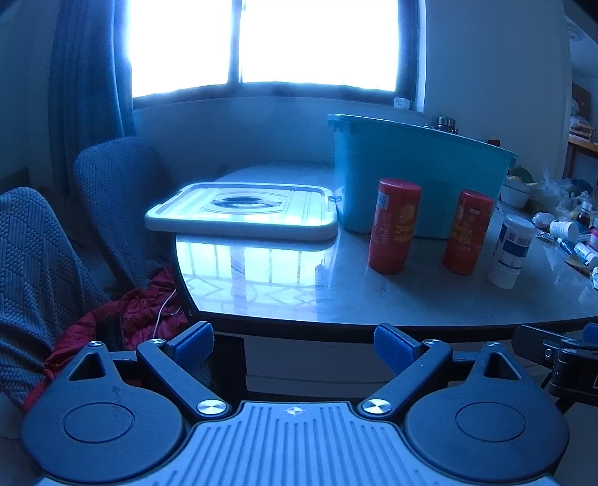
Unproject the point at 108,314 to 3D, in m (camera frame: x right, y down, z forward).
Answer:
(-0.469, 0.136, 0.585)

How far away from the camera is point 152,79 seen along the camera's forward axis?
0.96 meters

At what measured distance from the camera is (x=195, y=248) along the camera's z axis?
0.36 metres

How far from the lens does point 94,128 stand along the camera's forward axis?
77.0 centimetres

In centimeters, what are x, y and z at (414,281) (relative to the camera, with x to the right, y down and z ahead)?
(14.1, 2.5, 31.3)

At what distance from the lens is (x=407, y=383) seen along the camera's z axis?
2.76 inches

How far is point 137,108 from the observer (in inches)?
38.13

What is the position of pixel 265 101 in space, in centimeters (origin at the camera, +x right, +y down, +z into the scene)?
(-10.7, -56.3, 87.9)

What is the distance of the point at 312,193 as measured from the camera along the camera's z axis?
0.55 metres

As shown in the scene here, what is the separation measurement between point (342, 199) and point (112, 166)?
2.374 ft

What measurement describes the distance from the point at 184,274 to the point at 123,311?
44.2 centimetres

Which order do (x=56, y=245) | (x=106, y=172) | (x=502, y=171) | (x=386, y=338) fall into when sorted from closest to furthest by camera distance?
(x=386, y=338) → (x=502, y=171) → (x=56, y=245) → (x=106, y=172)

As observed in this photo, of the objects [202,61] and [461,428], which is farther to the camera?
[202,61]

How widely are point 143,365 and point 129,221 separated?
80.2 cm

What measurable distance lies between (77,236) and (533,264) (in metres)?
1.53

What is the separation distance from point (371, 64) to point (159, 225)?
1.05 metres

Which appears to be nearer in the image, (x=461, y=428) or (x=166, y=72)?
(x=461, y=428)

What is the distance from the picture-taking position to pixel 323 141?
3.074 feet

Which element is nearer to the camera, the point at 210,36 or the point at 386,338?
the point at 386,338

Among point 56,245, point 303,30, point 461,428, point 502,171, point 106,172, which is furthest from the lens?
point 303,30

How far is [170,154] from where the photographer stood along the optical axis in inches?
38.55

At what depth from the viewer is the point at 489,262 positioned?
0.36 m

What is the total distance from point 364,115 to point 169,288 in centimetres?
83.9
